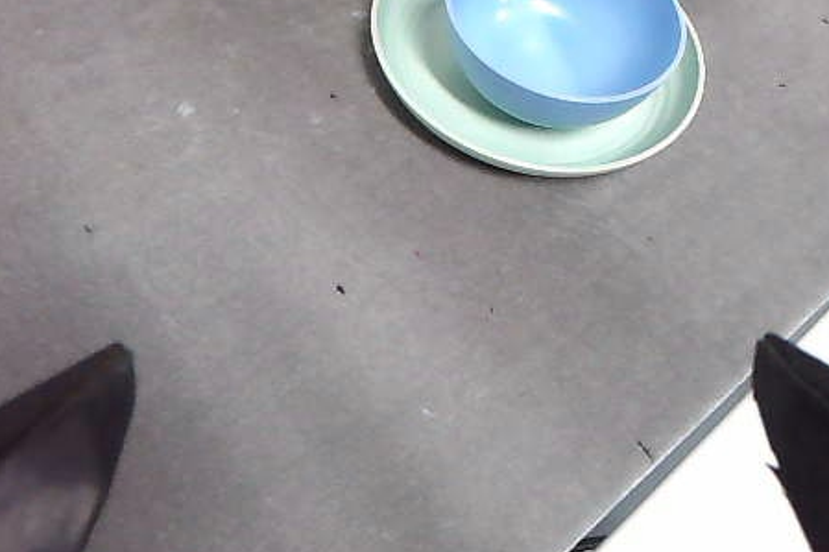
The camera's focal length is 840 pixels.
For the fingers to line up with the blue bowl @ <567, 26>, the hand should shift 0.072m to the right.
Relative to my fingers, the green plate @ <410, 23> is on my left.
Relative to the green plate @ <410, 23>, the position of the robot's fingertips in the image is lower.
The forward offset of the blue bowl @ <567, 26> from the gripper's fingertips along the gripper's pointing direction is 0.404m.
